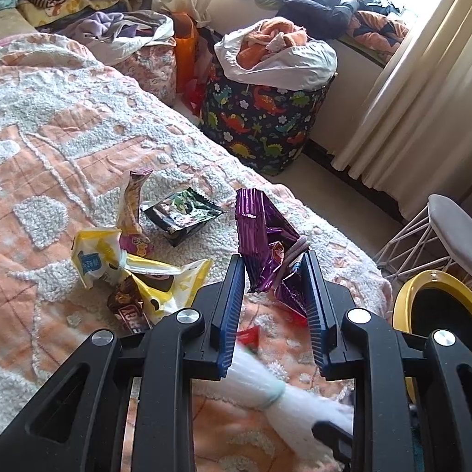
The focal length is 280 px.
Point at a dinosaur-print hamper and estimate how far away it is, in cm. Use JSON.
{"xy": [263, 124], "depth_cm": 112.0}
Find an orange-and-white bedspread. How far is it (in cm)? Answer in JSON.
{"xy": [48, 166], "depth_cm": 22.6}
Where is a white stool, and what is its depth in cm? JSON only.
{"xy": [442, 220], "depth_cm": 75.9}
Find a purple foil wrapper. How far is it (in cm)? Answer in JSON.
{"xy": [266, 233], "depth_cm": 12.8}
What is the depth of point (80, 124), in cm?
29.1
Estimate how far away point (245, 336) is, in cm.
21.1
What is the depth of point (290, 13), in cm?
121.0
